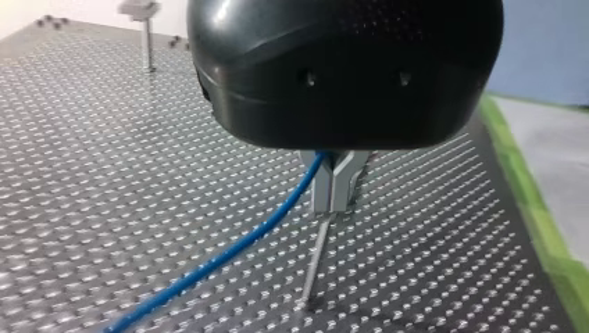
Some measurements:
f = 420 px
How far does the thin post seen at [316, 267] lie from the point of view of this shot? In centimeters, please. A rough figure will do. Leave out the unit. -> 34
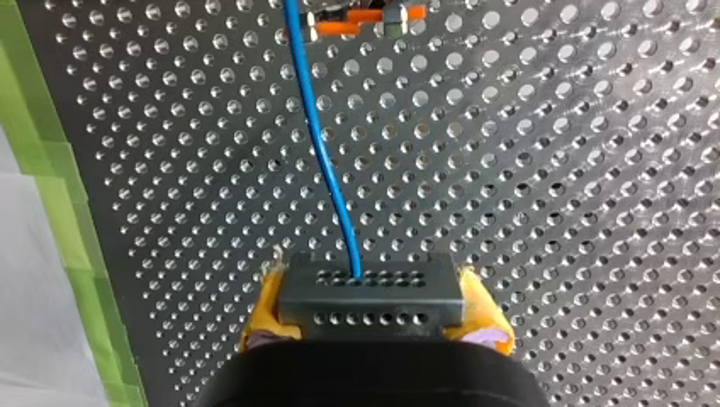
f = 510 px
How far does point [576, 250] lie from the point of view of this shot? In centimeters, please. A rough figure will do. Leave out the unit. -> 33
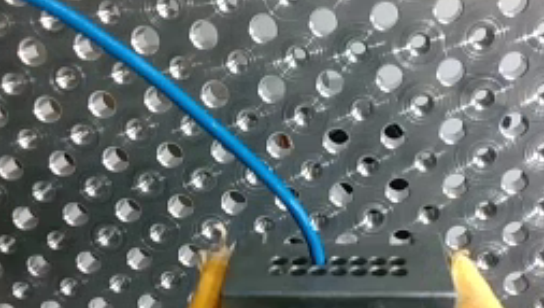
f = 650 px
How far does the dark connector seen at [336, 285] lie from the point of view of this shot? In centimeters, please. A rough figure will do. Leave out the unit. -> 11
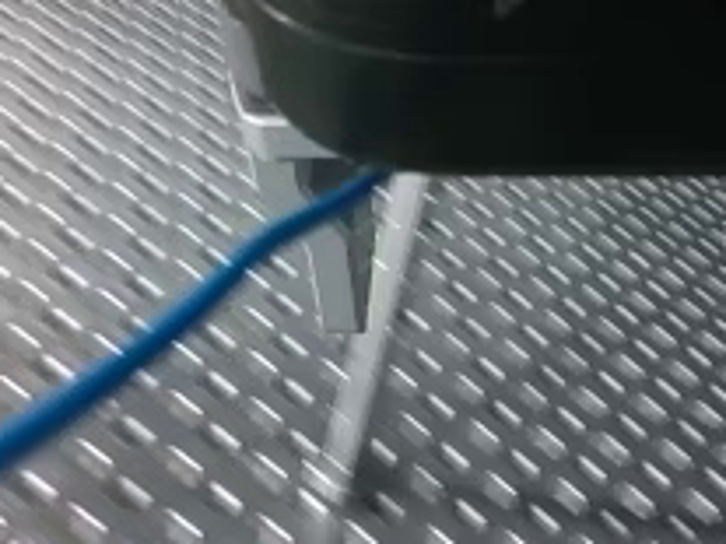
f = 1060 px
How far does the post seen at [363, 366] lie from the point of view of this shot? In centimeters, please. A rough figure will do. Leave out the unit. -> 25
